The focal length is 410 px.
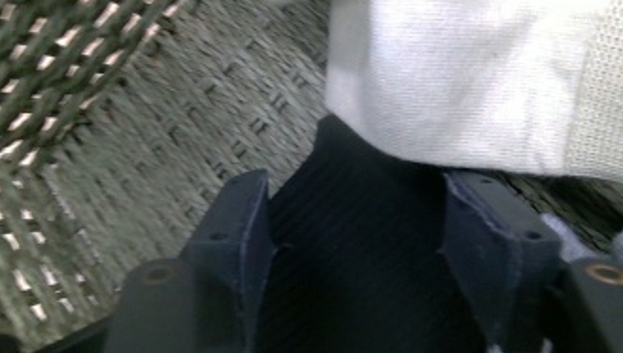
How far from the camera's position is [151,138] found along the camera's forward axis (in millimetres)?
162

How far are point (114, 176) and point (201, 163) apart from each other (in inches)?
1.53

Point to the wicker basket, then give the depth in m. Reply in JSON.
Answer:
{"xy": [65, 91], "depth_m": 0.151}

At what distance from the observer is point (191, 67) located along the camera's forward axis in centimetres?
15.8

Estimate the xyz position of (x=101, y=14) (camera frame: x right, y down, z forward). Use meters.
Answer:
(-0.070, -0.054, 0.138)

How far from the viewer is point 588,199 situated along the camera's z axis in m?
0.118

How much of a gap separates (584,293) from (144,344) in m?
0.064

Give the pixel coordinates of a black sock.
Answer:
(357, 261)

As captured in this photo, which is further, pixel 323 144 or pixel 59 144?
pixel 59 144

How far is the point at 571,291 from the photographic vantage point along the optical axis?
6.4cm

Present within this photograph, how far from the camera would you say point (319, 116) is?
14.2 cm

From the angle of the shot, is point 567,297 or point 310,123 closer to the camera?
point 567,297

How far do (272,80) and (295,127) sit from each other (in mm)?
20

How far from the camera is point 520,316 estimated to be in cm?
7.1

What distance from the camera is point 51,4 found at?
12.3cm

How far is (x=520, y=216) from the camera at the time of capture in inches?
3.06

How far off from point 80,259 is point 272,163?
0.279 feet

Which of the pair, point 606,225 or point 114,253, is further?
point 114,253

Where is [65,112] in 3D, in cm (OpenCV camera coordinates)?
(-9.4, -2.5, 15.8)
